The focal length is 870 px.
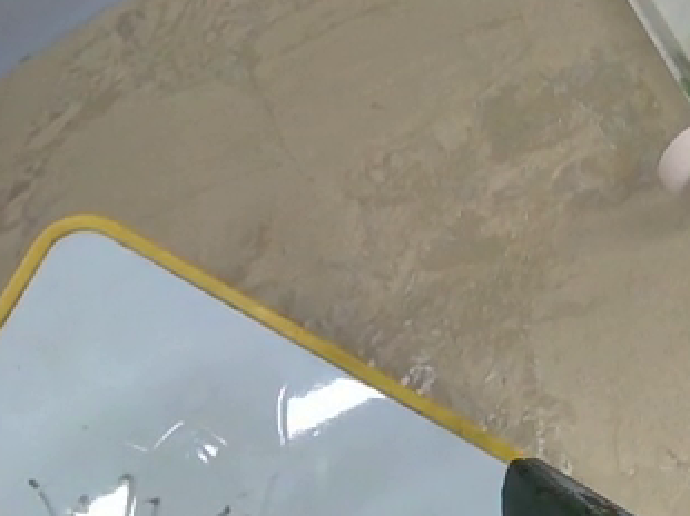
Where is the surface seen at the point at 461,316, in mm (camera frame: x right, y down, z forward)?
(50, 26, 381)

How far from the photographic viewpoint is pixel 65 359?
29.5 centimetres

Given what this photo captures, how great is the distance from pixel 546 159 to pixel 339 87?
124 mm

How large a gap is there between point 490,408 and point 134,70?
32.3cm

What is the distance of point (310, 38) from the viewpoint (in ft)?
1.61

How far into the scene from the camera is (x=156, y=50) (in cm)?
54.4

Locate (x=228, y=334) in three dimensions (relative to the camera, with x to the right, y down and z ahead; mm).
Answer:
(-41, 27, 303)

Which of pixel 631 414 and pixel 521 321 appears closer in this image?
pixel 631 414

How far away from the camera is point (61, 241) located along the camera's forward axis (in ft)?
1.00

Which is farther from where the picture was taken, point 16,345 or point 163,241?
point 163,241

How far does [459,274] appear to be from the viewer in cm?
39.0

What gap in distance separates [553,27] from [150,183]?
230 millimetres

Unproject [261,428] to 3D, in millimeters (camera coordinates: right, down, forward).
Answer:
(-29, 60, 298)

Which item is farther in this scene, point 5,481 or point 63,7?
point 63,7

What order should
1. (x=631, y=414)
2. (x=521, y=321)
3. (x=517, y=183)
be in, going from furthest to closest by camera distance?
(x=517, y=183) → (x=521, y=321) → (x=631, y=414)

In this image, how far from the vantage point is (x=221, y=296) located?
0.31 metres

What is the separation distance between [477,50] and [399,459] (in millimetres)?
227

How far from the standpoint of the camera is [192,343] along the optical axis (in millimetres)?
301

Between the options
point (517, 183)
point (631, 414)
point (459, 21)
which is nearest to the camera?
point (631, 414)

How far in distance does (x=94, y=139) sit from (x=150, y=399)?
0.28m

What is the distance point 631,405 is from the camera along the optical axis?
1.102ft

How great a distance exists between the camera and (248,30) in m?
0.52

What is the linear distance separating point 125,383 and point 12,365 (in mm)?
40
